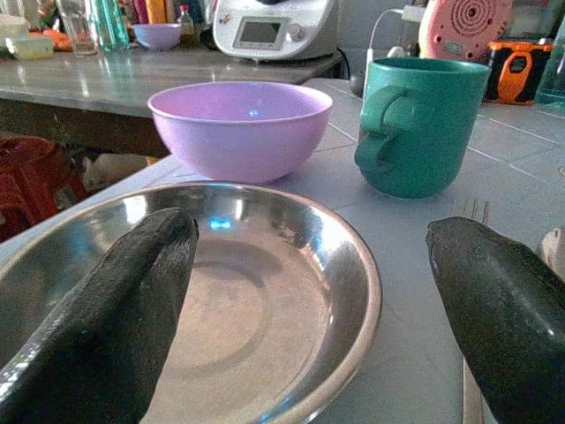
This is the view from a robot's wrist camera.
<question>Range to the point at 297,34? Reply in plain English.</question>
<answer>The point at 297,34 is at a depth of 77.3 centimeters.</answer>
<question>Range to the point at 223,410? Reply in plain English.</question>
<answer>The point at 223,410 is at a depth of 12.8 centimeters.</answer>
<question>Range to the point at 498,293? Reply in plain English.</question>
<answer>The point at 498,293 is at a depth of 6.8 centimeters.</answer>
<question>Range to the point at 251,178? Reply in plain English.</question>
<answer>The point at 251,178 is at a depth of 26.4 centimeters.</answer>
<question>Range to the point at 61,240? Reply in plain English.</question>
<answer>The point at 61,240 is at a depth of 17.4 centimeters.</answer>
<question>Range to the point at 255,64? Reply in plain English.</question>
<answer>The point at 255,64 is at a depth of 83.2 centimeters.</answer>
